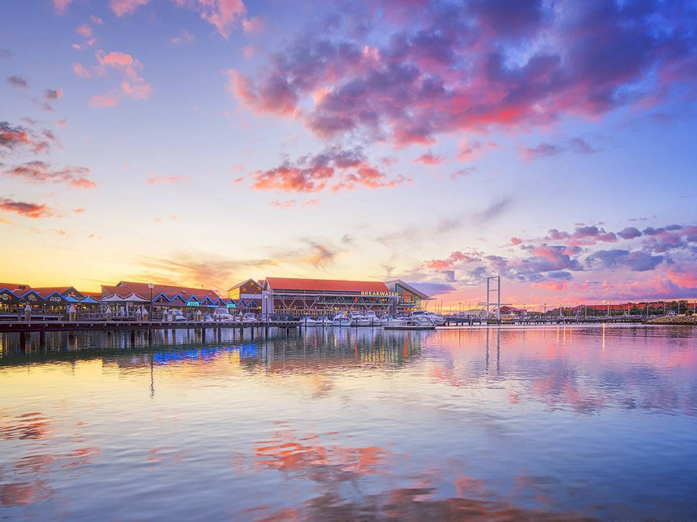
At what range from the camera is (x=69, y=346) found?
4506 centimetres

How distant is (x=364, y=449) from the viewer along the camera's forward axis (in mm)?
11435

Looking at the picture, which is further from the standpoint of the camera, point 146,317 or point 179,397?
point 146,317

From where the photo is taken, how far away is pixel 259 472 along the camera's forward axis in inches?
382

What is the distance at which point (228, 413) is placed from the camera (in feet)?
50.4

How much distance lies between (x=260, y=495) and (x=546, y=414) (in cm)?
1045

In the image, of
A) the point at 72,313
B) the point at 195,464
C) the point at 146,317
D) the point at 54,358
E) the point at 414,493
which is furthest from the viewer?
the point at 146,317

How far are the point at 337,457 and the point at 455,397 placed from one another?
8712mm

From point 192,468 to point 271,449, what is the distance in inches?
80.6

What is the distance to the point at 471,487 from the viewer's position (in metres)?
9.02

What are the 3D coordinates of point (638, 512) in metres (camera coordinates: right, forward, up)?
(4.93, 8.02, -4.29)

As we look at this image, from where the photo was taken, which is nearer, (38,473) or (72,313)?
(38,473)

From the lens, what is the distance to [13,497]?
8.47m

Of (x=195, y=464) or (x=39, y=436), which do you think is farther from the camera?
(x=39, y=436)

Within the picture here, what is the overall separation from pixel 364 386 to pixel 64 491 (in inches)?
543

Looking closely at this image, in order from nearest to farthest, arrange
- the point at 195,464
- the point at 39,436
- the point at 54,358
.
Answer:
the point at 195,464 < the point at 39,436 < the point at 54,358

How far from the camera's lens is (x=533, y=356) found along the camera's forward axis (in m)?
35.6

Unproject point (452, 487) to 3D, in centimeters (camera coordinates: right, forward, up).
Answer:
(200, 900, -435)

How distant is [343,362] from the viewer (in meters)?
30.9

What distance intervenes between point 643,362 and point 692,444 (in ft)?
70.4

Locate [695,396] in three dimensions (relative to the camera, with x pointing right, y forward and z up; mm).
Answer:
(13609, 18508, -5354)

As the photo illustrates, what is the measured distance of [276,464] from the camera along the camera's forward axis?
10244mm

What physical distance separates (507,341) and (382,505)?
51.5m
